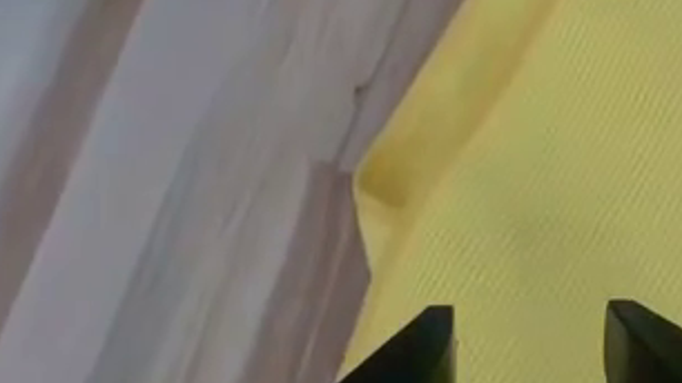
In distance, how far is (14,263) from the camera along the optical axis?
276 millimetres

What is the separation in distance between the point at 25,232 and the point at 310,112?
0.395 ft

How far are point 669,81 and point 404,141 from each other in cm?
7.4

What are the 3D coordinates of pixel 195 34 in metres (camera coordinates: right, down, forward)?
(-0.047, -0.052, 0.252)

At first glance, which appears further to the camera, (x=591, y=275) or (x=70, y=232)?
(x=70, y=232)

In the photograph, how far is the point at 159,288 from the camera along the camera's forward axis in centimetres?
24.2

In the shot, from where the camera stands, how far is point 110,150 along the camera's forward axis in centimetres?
26.2

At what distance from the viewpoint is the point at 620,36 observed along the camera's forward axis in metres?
0.180

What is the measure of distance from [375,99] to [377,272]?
0.051m

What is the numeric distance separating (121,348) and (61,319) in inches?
1.14

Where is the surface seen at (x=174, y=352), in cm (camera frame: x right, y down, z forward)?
(-5.0, 5.1, 23.5)

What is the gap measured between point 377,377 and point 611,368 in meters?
0.039

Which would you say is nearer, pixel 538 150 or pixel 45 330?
pixel 538 150

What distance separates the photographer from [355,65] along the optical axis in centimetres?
21.9

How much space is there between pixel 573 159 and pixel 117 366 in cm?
16.0

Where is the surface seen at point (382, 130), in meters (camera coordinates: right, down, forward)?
(0.013, -0.018, 0.211)

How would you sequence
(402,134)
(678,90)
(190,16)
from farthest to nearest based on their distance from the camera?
(190,16), (402,134), (678,90)

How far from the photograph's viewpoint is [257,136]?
232 millimetres

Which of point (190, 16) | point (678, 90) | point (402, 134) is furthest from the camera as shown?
point (190, 16)

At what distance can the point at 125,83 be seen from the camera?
26.4cm

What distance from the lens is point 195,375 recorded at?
230 mm

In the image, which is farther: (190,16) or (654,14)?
(190,16)

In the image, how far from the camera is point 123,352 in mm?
245
